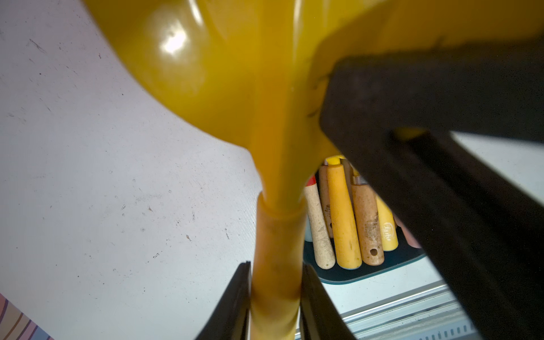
Prompt: how long is the handle at (365, 206)
Tell me briefly.
Response: It's about 8 cm long.

Prompt: Tell me how far into the scene the handle at (365, 206) sits, measured from the camera. Tell me briefly.
Response: The camera is 19 cm from the handle at (365, 206).

